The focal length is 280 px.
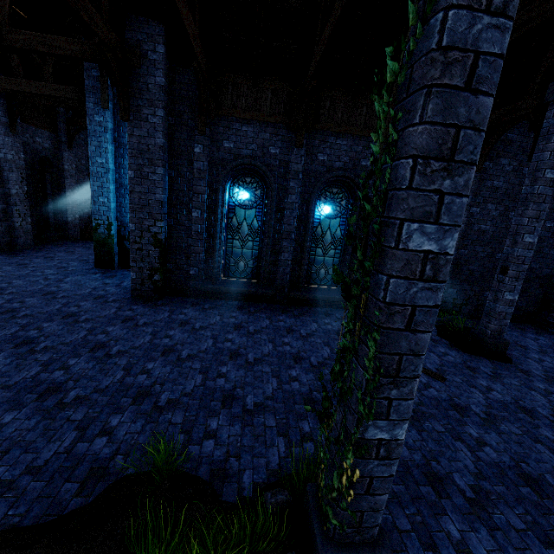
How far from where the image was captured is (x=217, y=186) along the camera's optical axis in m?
8.67

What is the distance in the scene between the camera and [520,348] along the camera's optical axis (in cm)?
869

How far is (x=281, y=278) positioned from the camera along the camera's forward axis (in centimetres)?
979

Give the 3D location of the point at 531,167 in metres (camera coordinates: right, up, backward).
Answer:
(6.52, 2.80, -7.09)

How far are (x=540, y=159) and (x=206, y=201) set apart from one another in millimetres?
9099

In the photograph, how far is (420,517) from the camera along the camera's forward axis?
339 cm

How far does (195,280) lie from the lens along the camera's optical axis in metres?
9.56

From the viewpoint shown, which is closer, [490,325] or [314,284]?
[490,325]

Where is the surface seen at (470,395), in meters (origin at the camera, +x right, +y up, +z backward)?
(4.17, -2.55, -5.97)

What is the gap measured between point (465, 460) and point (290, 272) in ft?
22.2

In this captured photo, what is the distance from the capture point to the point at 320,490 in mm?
2889

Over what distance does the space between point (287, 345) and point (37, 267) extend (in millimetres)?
10837

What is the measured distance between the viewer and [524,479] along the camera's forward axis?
13.4ft

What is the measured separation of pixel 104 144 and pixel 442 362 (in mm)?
13706

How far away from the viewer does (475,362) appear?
7.46 metres

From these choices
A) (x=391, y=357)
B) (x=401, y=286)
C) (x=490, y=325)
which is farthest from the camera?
(x=490, y=325)

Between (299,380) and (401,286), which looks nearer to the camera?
(401,286)

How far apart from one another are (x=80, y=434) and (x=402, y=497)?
4.53 m

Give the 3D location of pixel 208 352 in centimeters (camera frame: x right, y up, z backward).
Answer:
(-160, -176, -644)

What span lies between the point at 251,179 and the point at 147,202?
11.0 feet

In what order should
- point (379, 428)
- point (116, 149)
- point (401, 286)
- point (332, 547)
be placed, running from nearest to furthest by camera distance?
point (401, 286) → point (379, 428) → point (332, 547) → point (116, 149)

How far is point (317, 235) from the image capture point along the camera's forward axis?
996 centimetres

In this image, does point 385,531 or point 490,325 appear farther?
point 490,325
